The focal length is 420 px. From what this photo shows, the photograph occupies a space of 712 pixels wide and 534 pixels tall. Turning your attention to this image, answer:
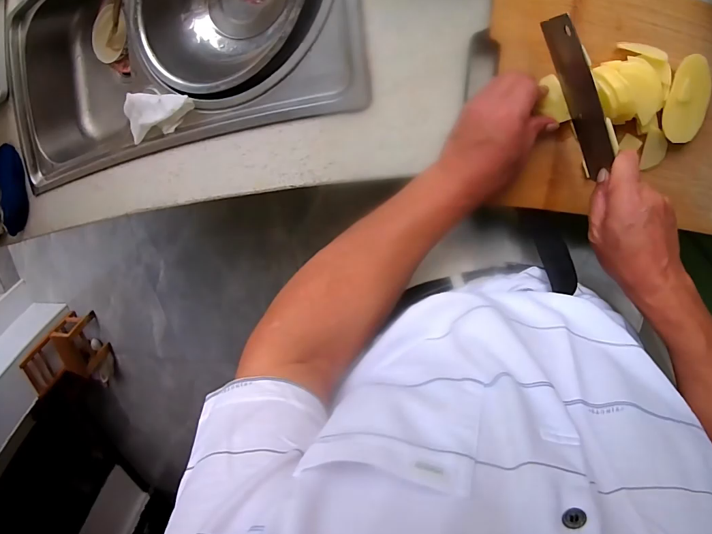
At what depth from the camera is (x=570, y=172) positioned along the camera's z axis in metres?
0.413

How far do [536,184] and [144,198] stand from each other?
57.7 centimetres

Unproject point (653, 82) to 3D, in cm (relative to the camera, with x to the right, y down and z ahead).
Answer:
(27.9, -19.0, 30.6)

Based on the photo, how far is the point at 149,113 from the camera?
1.727 ft

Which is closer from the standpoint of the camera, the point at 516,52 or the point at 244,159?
the point at 516,52

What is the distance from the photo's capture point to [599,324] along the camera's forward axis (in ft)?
0.967

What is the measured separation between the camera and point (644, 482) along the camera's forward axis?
0.171 meters

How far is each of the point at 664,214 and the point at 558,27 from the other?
19.0 cm

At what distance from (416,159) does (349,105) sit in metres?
0.103

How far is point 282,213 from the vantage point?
56.48 inches

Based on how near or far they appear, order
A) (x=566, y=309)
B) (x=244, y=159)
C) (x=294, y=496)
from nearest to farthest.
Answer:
(x=294, y=496) → (x=566, y=309) → (x=244, y=159)

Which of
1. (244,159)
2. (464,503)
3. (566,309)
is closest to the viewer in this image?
(464,503)

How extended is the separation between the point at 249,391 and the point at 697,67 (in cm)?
50.4

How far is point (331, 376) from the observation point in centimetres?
34.3

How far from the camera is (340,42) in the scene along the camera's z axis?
434 mm

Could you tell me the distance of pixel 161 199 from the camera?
0.599m

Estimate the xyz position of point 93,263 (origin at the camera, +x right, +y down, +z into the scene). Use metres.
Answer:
(-1.326, -0.028, 1.788)

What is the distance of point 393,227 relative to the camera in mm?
357

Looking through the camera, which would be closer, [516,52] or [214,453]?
[214,453]

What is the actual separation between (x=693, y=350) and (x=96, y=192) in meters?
0.876

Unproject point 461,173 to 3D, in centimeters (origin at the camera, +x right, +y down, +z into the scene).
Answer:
(9.2, -8.5, 36.0)

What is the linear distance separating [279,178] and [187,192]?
16.1 centimetres
